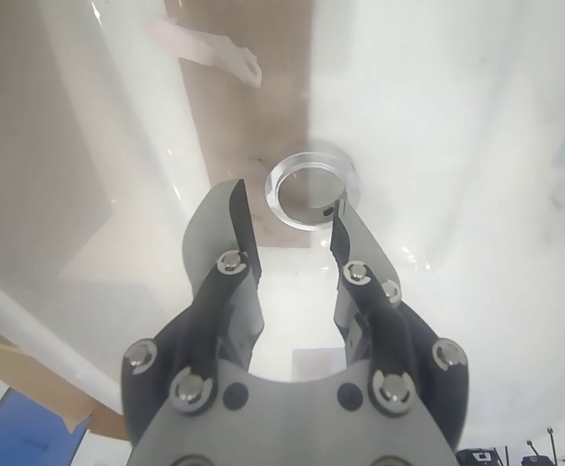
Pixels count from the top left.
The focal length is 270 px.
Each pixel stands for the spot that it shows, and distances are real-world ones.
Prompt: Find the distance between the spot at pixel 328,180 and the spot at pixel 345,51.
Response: About 64 mm.

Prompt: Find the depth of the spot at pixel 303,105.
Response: About 124 mm.

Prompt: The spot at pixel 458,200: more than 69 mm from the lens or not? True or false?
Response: True.

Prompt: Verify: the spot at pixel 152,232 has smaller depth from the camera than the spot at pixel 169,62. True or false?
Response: False.

